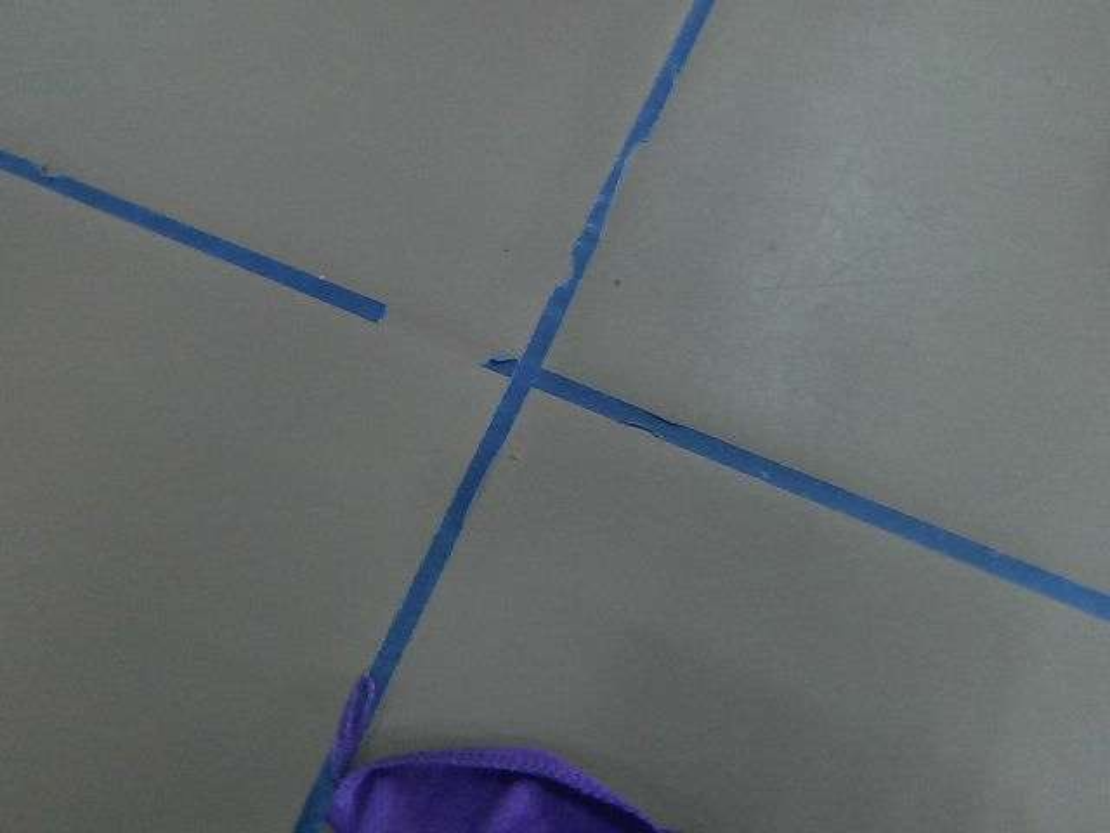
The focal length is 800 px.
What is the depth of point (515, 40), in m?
0.415
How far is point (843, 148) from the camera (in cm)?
38.9
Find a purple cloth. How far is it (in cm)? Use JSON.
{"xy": [463, 790], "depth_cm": 30.9}
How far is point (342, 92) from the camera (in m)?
0.411
